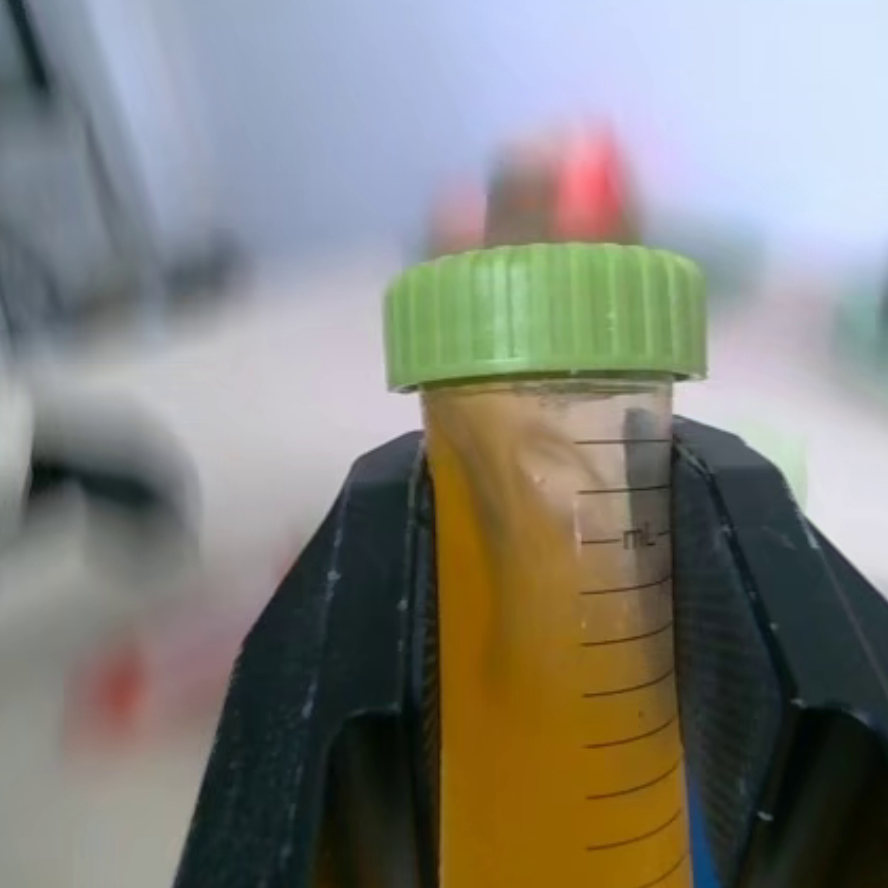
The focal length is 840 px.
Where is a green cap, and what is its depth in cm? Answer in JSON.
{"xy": [542, 307], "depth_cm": 7.8}
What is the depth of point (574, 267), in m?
0.079
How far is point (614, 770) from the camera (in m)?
0.083
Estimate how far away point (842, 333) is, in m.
0.515
